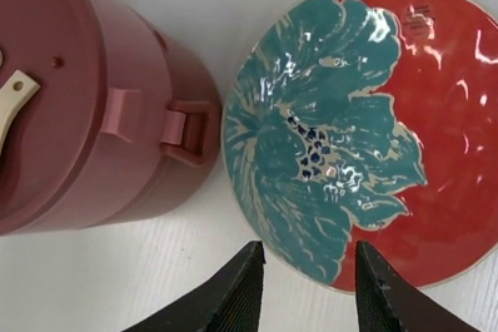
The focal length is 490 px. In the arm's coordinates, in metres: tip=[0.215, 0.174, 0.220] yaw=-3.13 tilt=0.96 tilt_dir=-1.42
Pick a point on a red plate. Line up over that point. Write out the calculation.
Red plate: at (468, 127)
Where the gripper would land: (364, 230)
Offset right in the image: about 0.070 m
Offset up in the image: about 0.069 m
Image right, in the arm's axes = (cos(yaw), sin(yaw)) = (cos(-3.13), sin(-3.13)) = (-1.000, -0.012)
Image up, in the arm's axes = (-sin(yaw), cos(yaw)) = (0.012, -1.000)
Move = offset right * image right + offset up * image up = 0.070 * (-1.000, -0.012) + 0.069 * (0.012, -1.000) = (-0.069, -0.070) m
New position = tip + move = (0.215, 0.174) + (-0.069, -0.070) = (0.146, 0.104) m
Distance to move = sqrt((-0.069)^2 + (-0.070)^2) = 0.098 m
Lined up before the move (within 0.02 m)? 0.098 >= 0.02, so no
